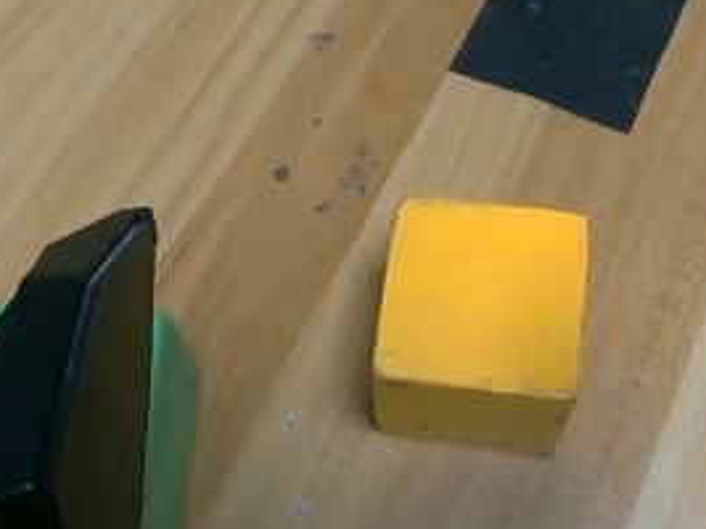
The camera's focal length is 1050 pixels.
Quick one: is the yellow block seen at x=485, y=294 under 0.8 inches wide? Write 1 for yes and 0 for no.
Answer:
0
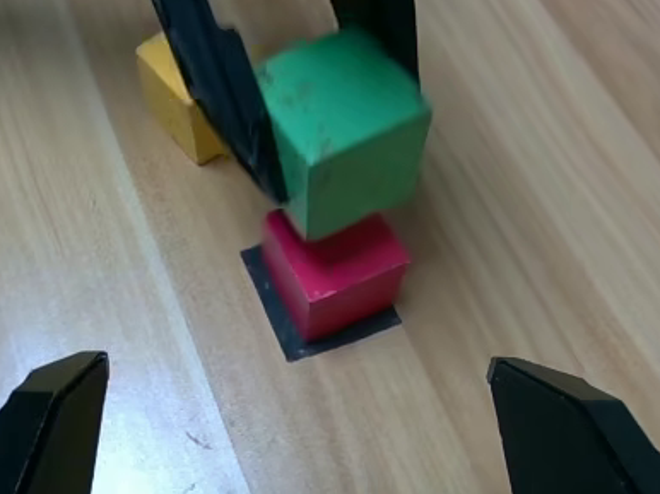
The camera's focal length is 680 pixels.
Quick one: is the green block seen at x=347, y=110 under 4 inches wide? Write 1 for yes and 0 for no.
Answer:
1
